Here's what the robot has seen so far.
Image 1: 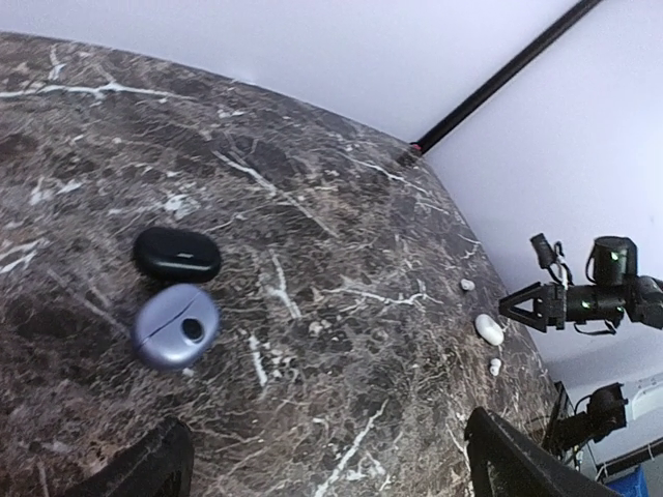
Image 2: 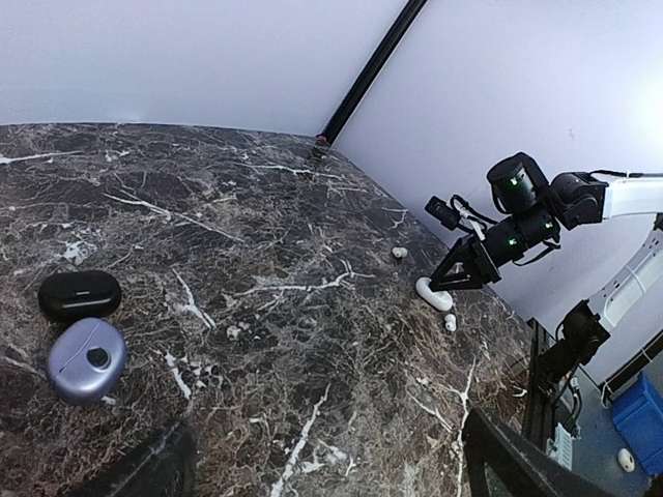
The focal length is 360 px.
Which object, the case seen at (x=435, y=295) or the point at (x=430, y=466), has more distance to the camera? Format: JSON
{"result": "case seen at (x=435, y=295)"}
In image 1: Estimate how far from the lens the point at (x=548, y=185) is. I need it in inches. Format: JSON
{"result_in": 28.6}
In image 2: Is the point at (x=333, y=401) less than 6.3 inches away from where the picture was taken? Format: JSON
{"result": false}
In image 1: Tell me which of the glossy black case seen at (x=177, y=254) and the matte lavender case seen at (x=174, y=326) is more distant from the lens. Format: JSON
{"result": "glossy black case"}
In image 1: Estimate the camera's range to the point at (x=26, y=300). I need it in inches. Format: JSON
{"result_in": 6.3}
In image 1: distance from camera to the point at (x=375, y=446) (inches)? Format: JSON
{"result_in": 10.6}
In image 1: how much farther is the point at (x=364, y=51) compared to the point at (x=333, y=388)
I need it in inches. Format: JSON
{"result_in": 11.2}
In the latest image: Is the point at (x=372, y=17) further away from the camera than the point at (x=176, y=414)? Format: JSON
{"result": true}
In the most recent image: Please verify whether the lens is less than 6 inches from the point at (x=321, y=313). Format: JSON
{"result": false}
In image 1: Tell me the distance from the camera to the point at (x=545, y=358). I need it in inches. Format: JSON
{"result_in": 28.8}
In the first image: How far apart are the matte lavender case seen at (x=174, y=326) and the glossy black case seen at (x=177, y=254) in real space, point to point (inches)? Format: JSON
{"result_in": 2.2}
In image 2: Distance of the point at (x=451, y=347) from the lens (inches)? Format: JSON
{"result_in": 18.1}
